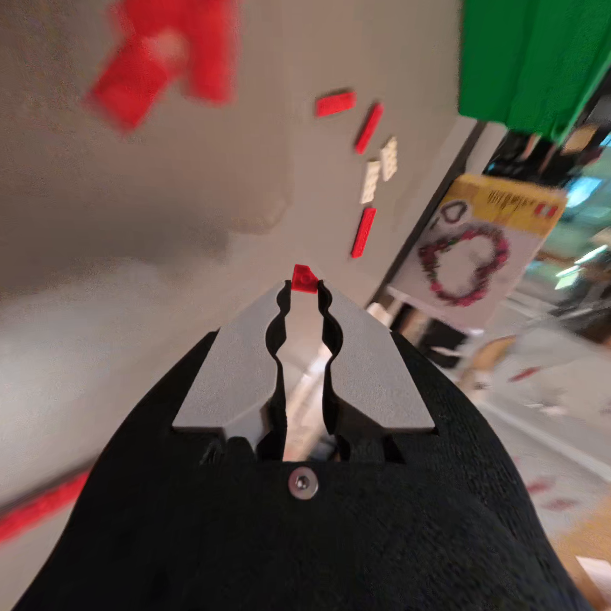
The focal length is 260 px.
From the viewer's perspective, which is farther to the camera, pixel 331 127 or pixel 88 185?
pixel 331 127

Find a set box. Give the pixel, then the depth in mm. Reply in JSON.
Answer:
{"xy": [479, 244], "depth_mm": 354}

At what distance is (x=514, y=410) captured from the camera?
320 millimetres

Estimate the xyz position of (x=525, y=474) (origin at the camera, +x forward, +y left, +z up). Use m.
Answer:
(0.324, -0.278, -0.213)

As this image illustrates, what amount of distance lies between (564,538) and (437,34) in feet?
1.848

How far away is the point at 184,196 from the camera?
115 mm

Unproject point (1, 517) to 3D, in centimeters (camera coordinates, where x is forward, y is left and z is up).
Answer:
(12.0, 14.3, -9.9)

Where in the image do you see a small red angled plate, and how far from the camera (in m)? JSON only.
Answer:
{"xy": [304, 279], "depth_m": 0.151}

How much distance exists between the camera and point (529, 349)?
1.019ft

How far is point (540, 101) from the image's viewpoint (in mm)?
228

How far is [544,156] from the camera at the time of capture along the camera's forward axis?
3.334 m

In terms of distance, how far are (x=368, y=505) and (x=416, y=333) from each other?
6.545 feet

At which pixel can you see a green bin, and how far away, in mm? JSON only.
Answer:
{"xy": [535, 62], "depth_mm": 206}

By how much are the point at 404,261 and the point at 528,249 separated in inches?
5.85

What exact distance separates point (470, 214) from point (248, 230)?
0.358 meters

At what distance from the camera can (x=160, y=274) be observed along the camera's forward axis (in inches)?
4.84

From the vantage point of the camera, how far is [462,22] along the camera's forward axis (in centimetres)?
21.3

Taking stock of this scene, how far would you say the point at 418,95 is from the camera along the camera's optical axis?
21.5 centimetres

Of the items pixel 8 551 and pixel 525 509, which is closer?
pixel 525 509

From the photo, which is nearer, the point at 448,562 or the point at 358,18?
the point at 448,562
